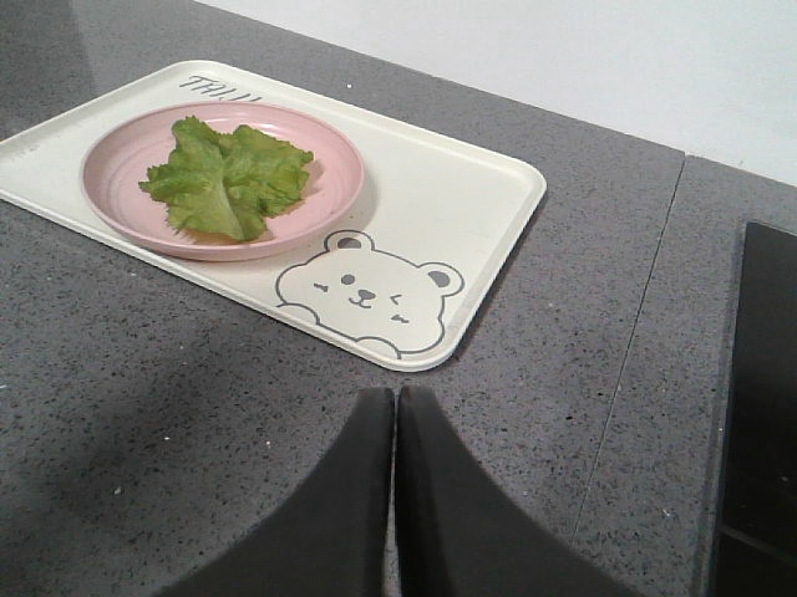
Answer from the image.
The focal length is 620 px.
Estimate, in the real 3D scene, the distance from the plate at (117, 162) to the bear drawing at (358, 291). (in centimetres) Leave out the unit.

21.6

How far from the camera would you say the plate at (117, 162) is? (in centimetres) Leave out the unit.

46.7

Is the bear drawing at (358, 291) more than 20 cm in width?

No

